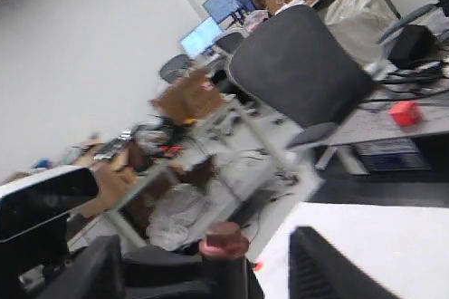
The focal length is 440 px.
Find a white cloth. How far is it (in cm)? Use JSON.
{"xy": [415, 248], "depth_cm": 56.2}
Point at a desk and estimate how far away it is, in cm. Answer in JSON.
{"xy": [427, 126], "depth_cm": 66.4}
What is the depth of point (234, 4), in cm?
323.3
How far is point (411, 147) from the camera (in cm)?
69.4
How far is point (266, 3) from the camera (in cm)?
286.2
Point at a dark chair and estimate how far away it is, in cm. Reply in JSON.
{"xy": [298, 70], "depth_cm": 147.5}
